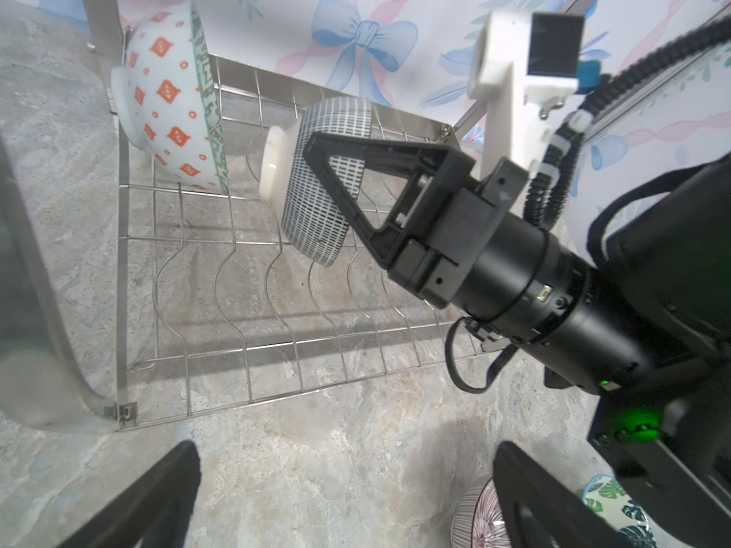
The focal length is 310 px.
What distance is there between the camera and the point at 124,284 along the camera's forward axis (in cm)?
22.8

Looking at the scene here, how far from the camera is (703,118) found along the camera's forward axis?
529 mm

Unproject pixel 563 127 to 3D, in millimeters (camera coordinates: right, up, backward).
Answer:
(100, 70, -164)

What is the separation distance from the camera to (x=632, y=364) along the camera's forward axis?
0.15m

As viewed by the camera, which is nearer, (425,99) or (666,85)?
(425,99)

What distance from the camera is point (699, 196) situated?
0.12 metres

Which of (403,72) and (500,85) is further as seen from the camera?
(403,72)

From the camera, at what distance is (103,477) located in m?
0.19

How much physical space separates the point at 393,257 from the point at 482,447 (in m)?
0.28

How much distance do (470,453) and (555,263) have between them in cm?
25.1

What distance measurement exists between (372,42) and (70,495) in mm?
517

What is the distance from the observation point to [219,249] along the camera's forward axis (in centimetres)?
27.9

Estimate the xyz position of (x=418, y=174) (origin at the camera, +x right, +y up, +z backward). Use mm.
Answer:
(27, 48, -162)

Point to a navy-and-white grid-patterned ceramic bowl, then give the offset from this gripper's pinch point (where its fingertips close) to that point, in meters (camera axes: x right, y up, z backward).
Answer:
[312, 223], offset (-0.028, 0.082, -0.096)

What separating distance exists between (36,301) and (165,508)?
0.195 ft

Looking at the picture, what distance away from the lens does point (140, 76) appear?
6.89 inches

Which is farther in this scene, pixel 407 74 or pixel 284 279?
pixel 407 74

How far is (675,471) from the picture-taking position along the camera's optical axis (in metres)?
0.14
